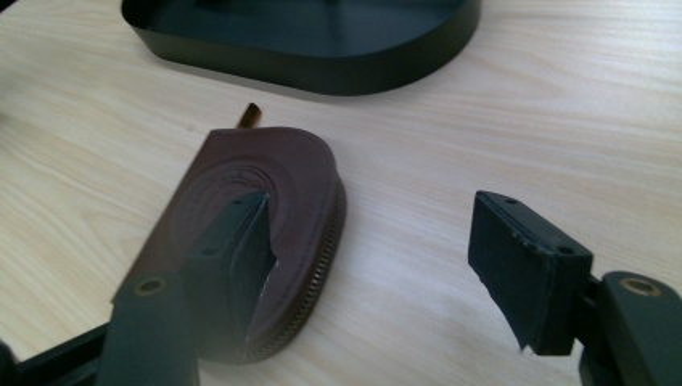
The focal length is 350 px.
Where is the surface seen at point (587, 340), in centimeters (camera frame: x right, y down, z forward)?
(4.8, 2.8, 6.7)

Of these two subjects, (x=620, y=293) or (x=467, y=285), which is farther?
(x=467, y=285)

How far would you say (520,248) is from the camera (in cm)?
7.6

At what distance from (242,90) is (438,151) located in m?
0.142

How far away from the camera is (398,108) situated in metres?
0.200

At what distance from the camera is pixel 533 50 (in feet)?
0.653

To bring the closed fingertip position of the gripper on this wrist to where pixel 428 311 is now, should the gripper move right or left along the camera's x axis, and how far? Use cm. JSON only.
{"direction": "right", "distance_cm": 2.7}

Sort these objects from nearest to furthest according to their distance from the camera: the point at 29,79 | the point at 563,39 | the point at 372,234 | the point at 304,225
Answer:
1. the point at 304,225
2. the point at 372,234
3. the point at 563,39
4. the point at 29,79

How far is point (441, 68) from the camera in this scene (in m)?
0.208

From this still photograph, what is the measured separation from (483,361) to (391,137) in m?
0.114

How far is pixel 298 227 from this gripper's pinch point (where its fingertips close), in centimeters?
4.1

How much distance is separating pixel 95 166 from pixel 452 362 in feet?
0.810

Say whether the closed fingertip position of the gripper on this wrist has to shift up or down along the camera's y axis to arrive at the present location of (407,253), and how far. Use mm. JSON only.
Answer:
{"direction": "down", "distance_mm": 18}

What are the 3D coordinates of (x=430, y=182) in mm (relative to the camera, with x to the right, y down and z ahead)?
(45, -6, 172)

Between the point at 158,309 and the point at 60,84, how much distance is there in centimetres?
34.5

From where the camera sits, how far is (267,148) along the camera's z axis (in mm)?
171

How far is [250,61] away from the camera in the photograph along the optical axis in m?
0.227

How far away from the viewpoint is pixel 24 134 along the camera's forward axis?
0.903 ft

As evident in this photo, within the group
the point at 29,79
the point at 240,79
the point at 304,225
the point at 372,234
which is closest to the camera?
the point at 304,225

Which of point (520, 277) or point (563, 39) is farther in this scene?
point (563, 39)

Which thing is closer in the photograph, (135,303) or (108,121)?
(135,303)

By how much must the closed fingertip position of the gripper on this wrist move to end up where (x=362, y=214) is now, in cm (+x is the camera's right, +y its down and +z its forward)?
(0.2, 0.2, 5.8)

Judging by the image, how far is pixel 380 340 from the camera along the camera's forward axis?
0.140 metres

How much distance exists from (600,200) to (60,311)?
26.7cm

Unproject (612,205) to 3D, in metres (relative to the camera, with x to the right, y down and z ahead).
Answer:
(0.116, 0.005, 0.147)

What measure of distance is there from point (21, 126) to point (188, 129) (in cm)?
16.7

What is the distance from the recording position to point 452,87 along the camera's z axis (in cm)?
19.8
